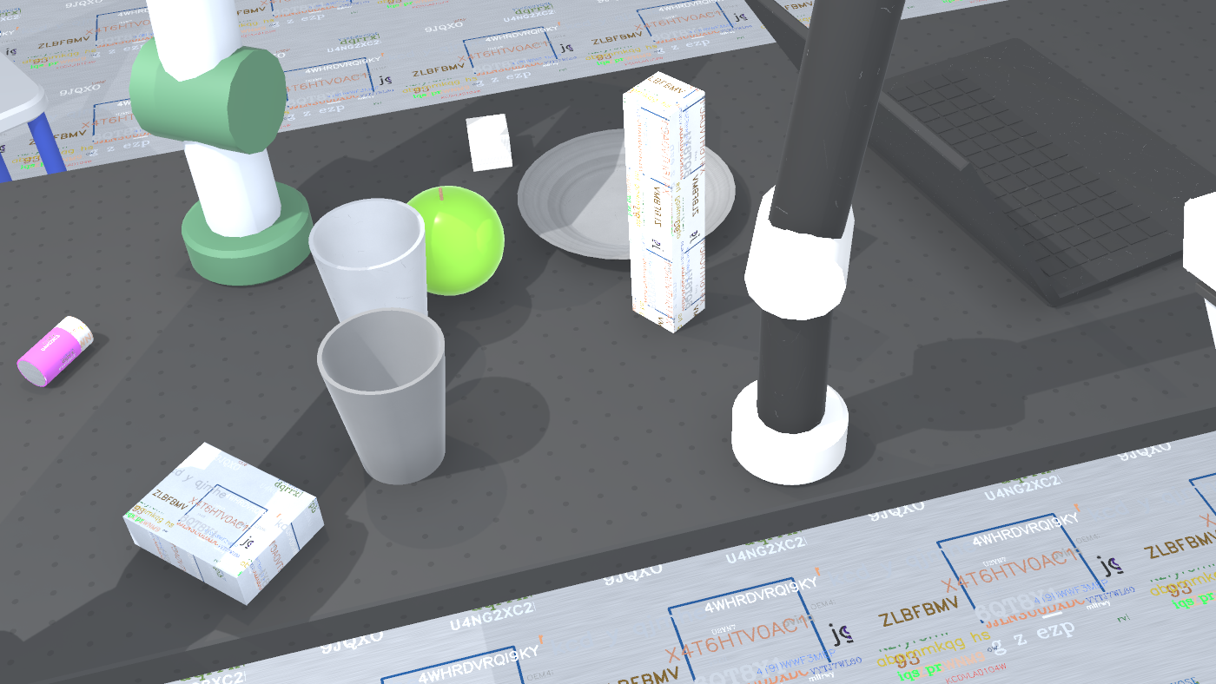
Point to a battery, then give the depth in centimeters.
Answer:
[55, 351], 98.0 centimeters

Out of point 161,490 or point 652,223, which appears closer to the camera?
point 161,490

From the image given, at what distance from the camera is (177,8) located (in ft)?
3.031

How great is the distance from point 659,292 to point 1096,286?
32.1 centimetres

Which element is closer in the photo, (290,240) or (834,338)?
(834,338)

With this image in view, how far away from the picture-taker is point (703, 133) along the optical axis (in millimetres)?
906

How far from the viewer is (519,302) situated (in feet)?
3.378

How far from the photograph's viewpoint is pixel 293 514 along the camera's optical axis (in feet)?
2.786

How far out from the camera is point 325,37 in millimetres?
2968

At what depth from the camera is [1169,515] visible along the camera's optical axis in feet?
6.236

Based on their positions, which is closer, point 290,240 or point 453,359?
point 453,359

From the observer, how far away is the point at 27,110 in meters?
1.966

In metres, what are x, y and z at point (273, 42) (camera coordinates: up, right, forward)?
(0.650, -0.725, 2.965)

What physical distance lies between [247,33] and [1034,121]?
2230mm

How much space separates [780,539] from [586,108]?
0.876 meters

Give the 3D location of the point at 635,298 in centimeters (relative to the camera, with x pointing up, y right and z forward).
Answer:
(3.2, 2.0, 100.5)

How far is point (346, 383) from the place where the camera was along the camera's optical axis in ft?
2.925

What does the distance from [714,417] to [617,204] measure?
247mm
